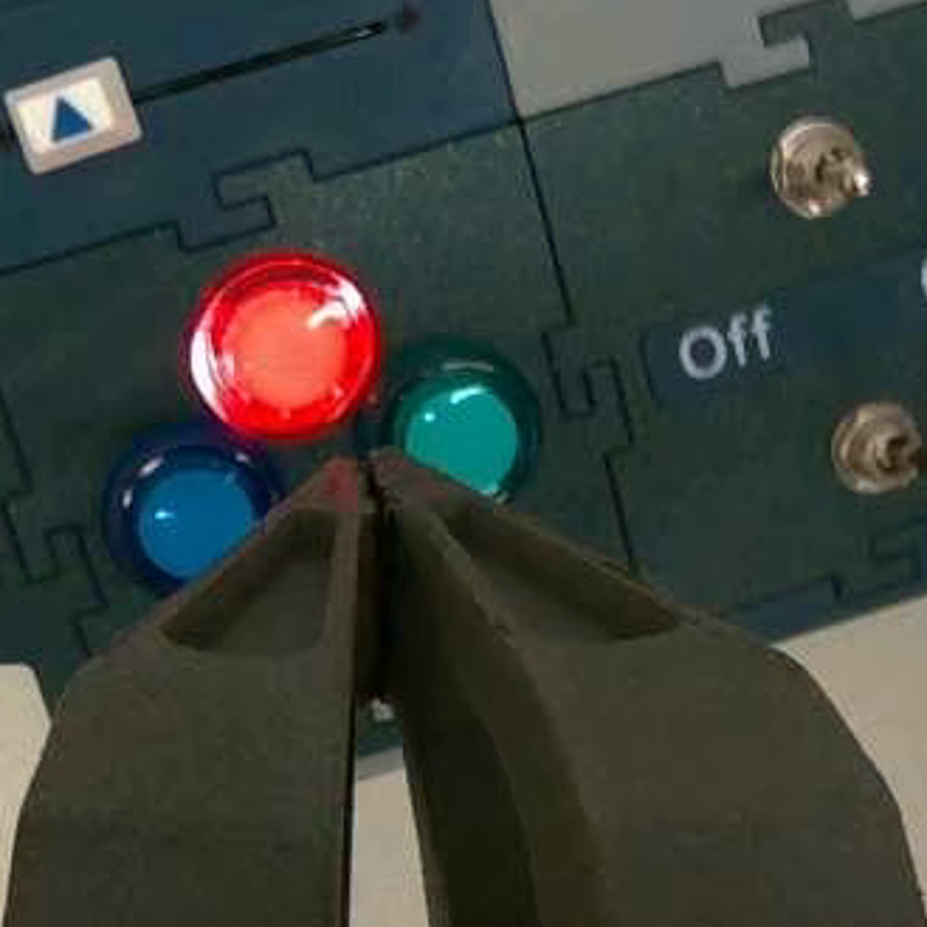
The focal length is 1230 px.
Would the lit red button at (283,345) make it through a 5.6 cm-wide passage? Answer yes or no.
yes

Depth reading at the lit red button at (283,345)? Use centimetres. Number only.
20.6

